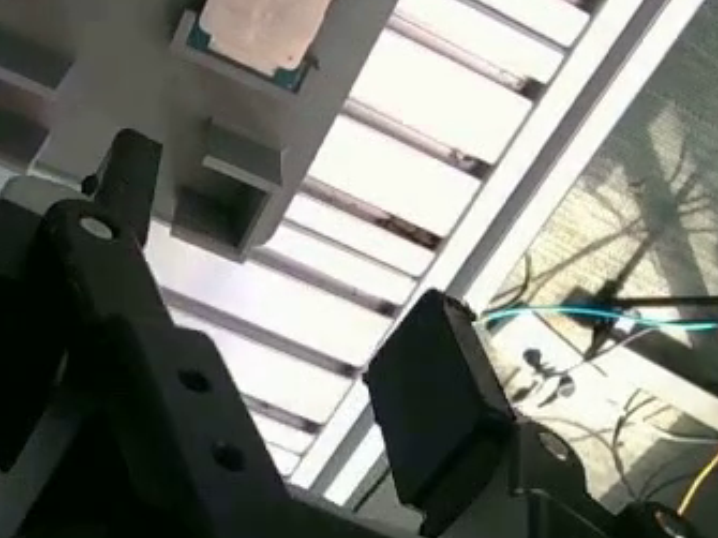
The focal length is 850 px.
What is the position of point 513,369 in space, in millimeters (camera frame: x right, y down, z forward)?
(250, 167, 1450)

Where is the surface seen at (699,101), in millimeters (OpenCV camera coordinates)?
(477, -236, 1289)

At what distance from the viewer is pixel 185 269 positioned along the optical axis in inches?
15.41

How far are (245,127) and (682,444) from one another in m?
1.424

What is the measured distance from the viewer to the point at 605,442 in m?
1.572

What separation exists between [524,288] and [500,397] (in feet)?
4.234

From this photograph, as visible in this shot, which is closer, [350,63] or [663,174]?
[350,63]

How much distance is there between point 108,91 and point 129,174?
229 mm

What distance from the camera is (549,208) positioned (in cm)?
39.8

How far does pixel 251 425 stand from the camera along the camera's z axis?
84 mm

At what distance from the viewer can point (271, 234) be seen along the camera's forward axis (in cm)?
38.4

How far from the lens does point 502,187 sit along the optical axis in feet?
1.283

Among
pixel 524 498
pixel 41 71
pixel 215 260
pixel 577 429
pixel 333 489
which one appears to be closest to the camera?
pixel 524 498

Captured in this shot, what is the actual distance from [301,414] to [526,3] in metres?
0.222

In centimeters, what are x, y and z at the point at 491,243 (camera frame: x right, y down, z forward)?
(6.0, -1.2, 40.7)

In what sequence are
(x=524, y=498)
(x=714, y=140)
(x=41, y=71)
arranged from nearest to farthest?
(x=524, y=498), (x=41, y=71), (x=714, y=140)

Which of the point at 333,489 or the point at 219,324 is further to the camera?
the point at 333,489

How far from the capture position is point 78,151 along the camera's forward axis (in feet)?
1.155

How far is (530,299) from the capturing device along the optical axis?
1.412 m

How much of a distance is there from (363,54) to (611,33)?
101mm

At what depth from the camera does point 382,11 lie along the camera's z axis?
34.2 cm

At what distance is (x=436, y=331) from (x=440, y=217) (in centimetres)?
25.2

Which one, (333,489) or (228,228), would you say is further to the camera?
(333,489)
